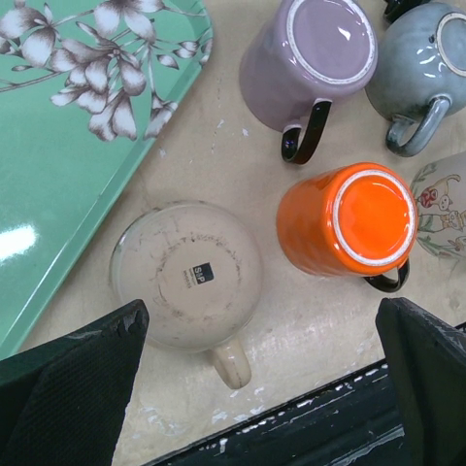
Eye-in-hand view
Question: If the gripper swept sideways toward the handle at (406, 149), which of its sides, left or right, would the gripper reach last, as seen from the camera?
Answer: Right

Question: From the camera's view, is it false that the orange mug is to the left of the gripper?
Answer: Yes

